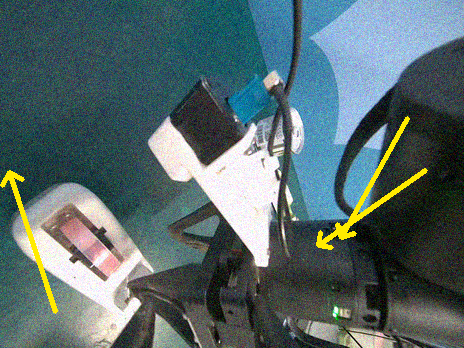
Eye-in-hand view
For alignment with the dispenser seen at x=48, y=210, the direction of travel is left.
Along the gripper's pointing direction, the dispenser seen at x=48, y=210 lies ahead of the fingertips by forty-four millimetres.
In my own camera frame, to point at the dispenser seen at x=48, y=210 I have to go up.
